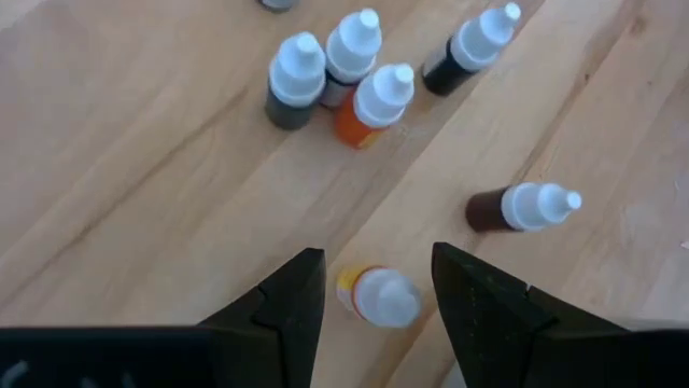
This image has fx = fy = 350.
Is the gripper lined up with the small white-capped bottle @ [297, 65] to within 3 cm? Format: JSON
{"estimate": false}
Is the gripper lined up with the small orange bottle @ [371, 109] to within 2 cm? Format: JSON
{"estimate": false}
